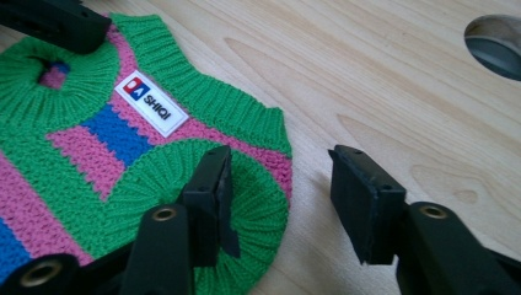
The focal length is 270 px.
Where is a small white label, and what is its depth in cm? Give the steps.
Position in the image: (146, 98)
Endpoints: (141, 113), (162, 91)
Apparent size = √((162 - 141)² + (113 - 91)²) = 30 px
Real size ≈ 1.3 cm
Depth = focal length · real size / apparent size = 270 · 1.3 / 30 = 11.7 cm
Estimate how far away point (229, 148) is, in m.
0.09
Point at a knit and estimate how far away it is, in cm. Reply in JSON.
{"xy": [92, 167], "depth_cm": 9.8}
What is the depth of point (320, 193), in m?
0.11
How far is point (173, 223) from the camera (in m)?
0.06
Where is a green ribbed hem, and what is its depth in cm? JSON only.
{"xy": [225, 107], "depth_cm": 11.0}
